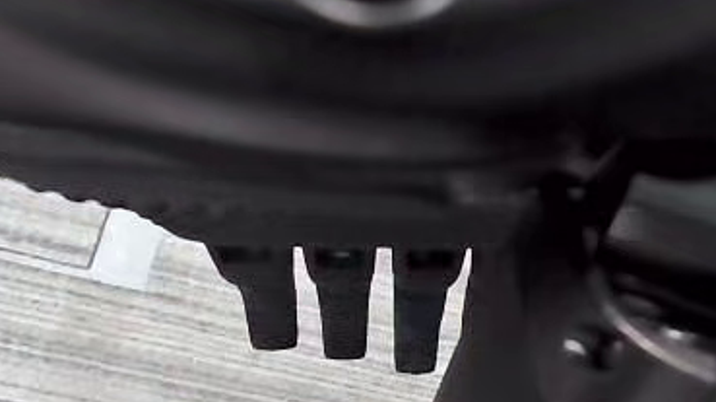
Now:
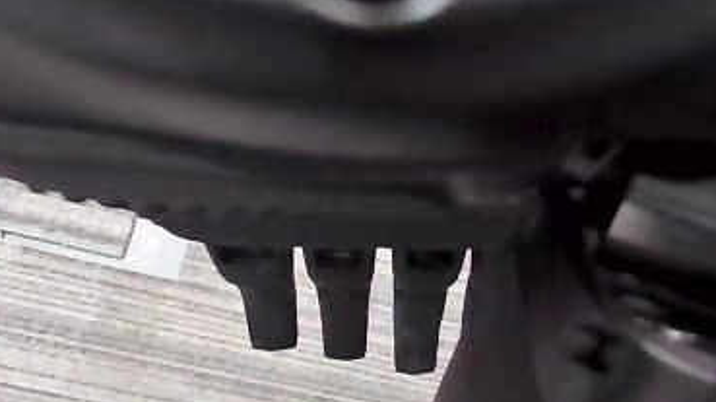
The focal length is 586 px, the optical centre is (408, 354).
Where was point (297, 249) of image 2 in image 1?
on the gripper
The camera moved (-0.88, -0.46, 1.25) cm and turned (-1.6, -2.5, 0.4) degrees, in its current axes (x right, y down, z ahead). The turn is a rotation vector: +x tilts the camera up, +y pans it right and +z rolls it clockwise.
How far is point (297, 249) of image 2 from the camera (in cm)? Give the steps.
Same point in image 1: it moves with the camera, so can't triangulate
Depth: about 6.2 cm
